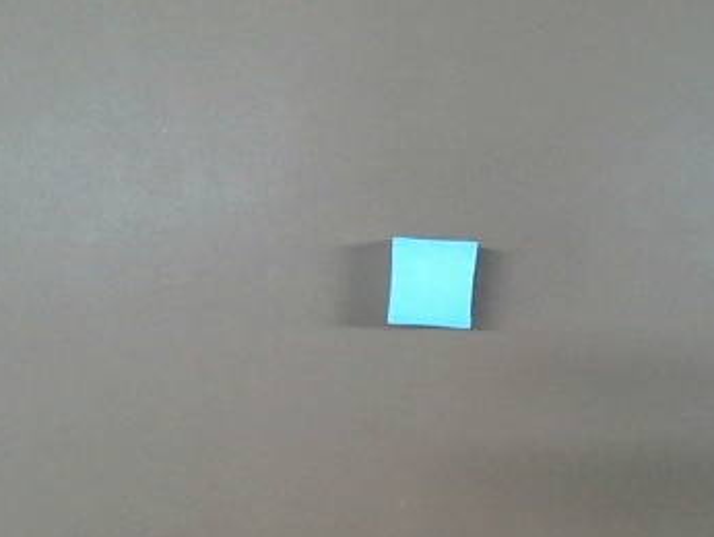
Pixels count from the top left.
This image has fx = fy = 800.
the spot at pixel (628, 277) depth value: 623 mm
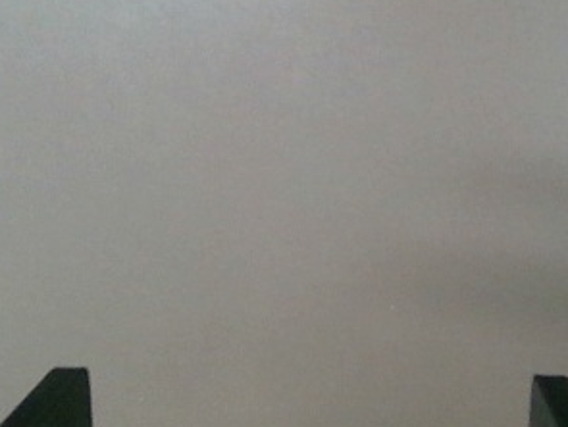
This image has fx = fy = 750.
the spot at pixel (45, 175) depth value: 650 mm
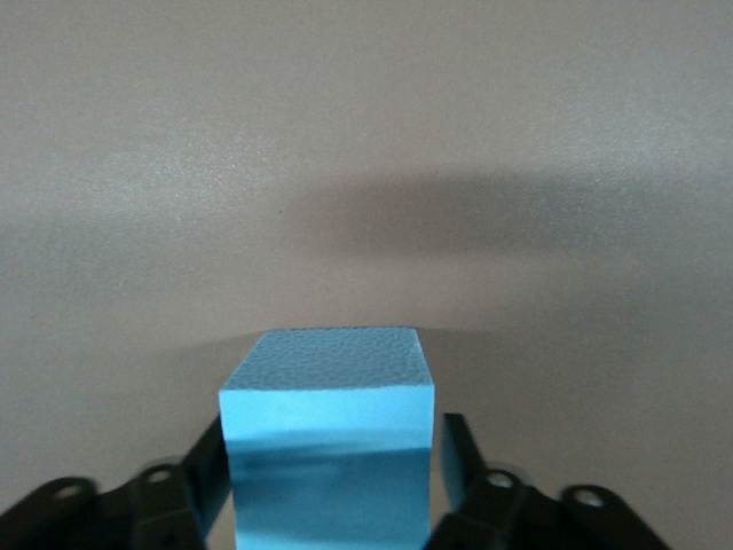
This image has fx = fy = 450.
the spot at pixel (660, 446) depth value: 185 mm
